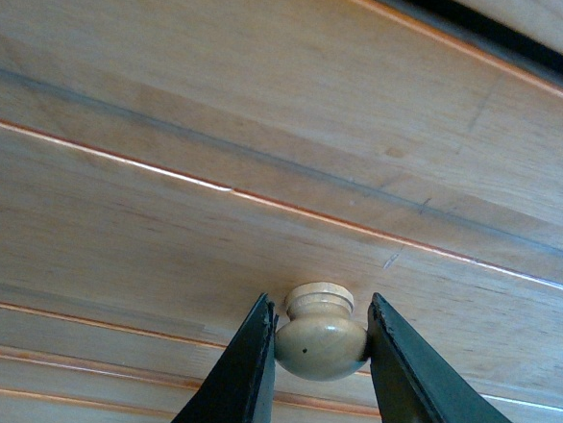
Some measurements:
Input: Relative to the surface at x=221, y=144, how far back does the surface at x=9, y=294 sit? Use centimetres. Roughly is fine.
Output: 4
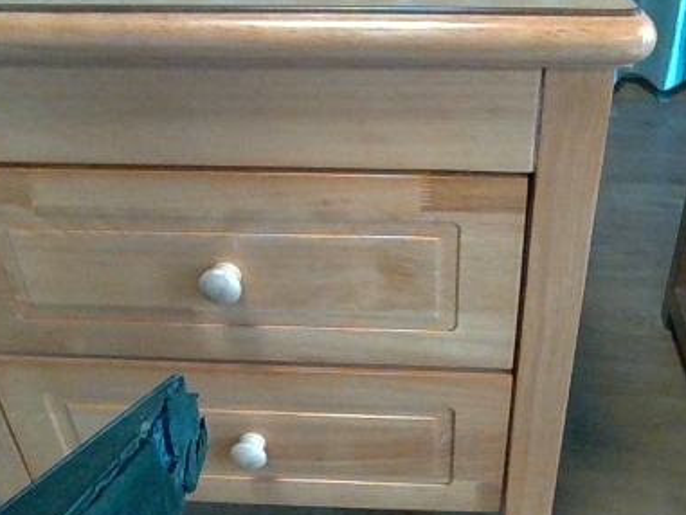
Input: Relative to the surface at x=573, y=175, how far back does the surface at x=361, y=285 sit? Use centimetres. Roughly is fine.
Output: 6
